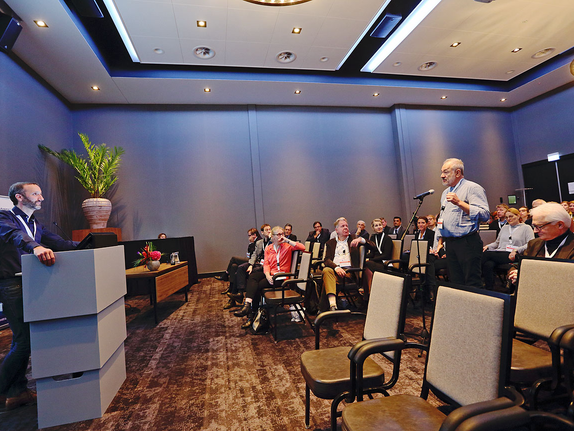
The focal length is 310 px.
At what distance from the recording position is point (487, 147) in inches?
353

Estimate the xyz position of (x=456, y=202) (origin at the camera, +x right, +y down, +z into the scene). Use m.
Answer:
(1.38, -0.10, 2.56)

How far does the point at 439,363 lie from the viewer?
1.32 metres

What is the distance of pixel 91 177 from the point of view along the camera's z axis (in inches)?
247

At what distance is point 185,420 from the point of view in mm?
1969

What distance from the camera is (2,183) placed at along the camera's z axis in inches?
180

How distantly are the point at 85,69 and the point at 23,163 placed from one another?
1.97 m

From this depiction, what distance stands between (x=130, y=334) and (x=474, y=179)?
8.98 m

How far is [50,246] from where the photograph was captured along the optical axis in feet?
8.48

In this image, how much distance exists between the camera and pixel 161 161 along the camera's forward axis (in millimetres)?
7511

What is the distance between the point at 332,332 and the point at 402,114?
695cm

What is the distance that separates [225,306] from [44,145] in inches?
183

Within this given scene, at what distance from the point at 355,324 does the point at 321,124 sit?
19.5ft

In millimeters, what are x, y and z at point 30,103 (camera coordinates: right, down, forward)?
(-4472, -1942, 5469)

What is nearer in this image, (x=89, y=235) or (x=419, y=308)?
(x=89, y=235)

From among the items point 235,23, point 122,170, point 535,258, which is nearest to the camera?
point 535,258

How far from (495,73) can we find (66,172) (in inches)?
390

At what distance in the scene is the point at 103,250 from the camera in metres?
2.19

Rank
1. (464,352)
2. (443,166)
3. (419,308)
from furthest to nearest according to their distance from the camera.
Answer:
(419,308) → (443,166) → (464,352)

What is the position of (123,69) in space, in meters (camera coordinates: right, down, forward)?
(-3.19, -2.83, 6.11)

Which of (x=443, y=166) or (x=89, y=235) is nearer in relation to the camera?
(x=89, y=235)

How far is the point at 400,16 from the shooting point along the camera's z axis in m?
5.12

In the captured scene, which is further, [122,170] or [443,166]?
[122,170]
